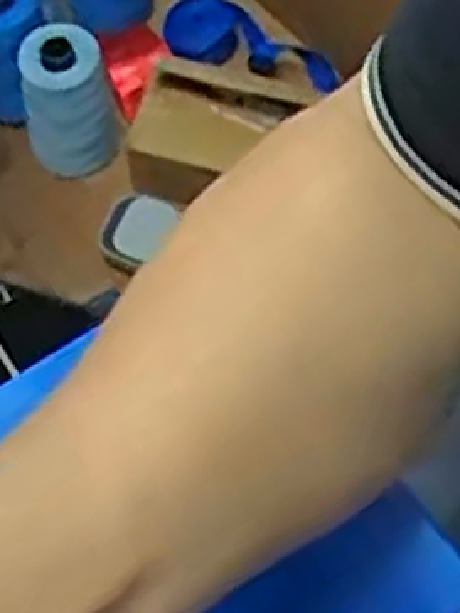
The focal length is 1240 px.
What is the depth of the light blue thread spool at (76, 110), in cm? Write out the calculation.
Opposite edges: (47, 23), (86, 178)
Real size ≈ 11.8 cm
Apparent size = √((86 - 47)² + (178 - 23)²) = 160 px
Distance = focal length · real size / apparent size = 1240 · 11.8 / 160 = 91.5 cm
